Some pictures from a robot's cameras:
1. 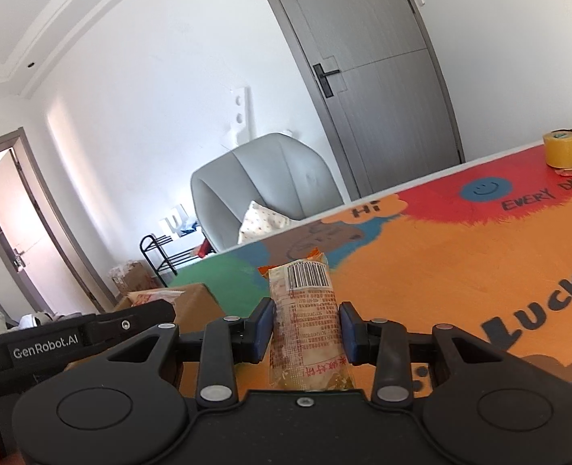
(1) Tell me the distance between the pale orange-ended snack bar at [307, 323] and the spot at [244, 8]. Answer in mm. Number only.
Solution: 2073
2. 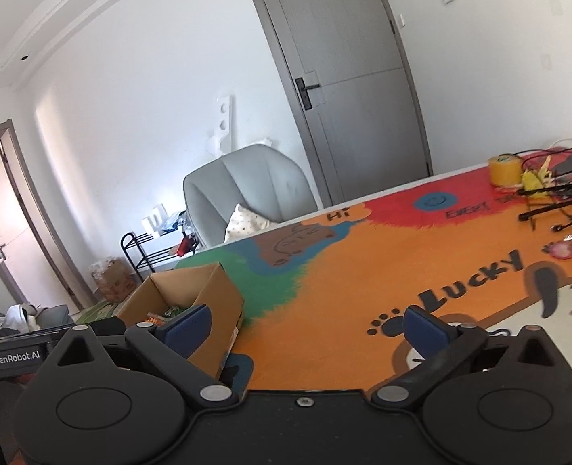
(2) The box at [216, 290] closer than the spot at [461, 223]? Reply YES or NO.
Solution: YES.
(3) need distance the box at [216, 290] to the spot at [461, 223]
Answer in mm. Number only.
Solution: 422
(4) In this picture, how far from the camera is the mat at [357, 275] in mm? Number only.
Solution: 459
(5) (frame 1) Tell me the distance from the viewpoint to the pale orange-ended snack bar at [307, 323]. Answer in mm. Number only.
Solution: 122
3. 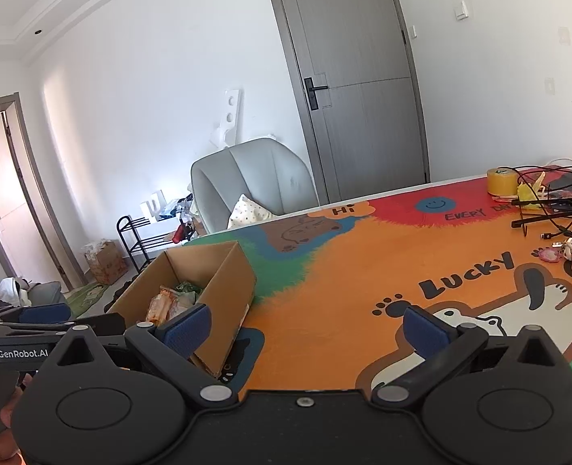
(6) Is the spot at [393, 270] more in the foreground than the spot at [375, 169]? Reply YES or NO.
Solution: YES.
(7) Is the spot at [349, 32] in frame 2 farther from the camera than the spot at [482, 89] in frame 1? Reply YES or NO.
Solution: YES.
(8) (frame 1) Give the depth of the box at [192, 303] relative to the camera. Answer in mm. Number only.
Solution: 279
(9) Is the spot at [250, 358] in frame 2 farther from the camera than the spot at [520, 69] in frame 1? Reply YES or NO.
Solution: NO.
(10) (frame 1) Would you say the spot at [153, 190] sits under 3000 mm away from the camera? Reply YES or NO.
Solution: YES.
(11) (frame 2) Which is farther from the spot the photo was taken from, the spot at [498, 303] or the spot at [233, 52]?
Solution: spot at [233, 52]
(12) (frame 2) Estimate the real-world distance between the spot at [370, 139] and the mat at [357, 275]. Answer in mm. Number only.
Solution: 1763
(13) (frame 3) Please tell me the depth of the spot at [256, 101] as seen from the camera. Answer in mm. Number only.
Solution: 1953
